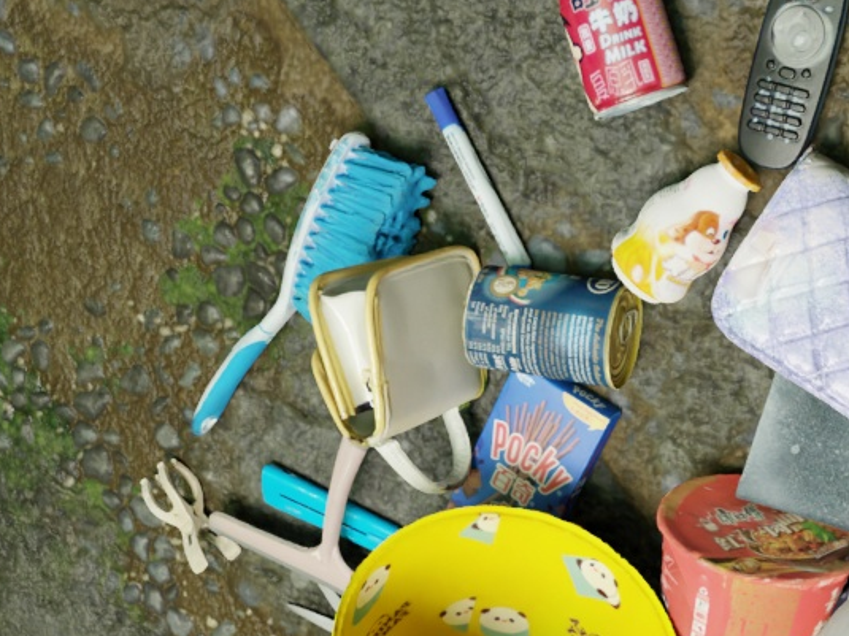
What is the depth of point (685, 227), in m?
0.942
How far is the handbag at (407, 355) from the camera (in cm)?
103.8
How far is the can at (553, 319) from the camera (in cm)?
102.5
